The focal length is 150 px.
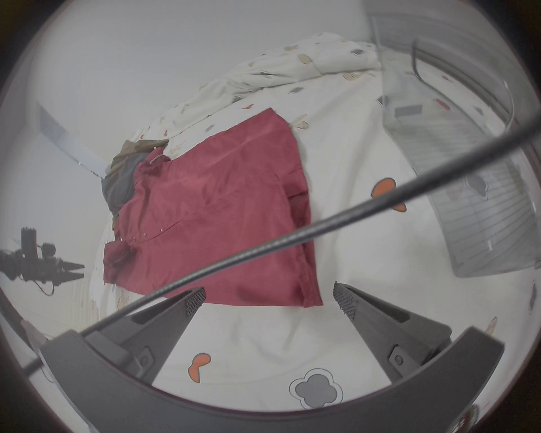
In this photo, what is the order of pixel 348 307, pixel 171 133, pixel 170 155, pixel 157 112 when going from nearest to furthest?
1. pixel 348 307
2. pixel 170 155
3. pixel 171 133
4. pixel 157 112

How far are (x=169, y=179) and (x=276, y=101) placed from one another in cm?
33.6

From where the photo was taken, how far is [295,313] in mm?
111

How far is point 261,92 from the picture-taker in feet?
1.223

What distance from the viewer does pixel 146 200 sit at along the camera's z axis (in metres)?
0.345

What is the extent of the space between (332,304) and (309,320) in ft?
0.075

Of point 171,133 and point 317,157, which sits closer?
point 317,157

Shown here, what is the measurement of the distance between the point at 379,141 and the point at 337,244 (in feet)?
0.478

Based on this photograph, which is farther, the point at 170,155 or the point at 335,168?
the point at 170,155

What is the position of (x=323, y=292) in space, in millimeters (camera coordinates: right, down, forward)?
(45, 63, 110)

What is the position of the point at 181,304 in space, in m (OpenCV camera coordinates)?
(-0.048, 0.047, 0.064)

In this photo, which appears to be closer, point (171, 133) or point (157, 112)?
point (171, 133)

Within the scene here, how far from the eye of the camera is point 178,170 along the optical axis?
0.332 m

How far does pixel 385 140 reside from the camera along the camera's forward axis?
14.3cm

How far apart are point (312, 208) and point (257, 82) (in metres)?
0.476

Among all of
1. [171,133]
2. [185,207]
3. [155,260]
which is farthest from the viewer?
[171,133]

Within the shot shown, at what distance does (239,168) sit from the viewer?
0.701 ft

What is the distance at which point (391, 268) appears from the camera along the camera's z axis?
0.095 meters

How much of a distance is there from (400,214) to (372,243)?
4.1 cm

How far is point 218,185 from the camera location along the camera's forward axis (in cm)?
22.3

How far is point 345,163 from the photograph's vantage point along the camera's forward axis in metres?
0.149

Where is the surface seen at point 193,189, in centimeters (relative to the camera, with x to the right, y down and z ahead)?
(-14.5, -5.2, 25.3)

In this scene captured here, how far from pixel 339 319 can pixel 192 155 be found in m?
0.413
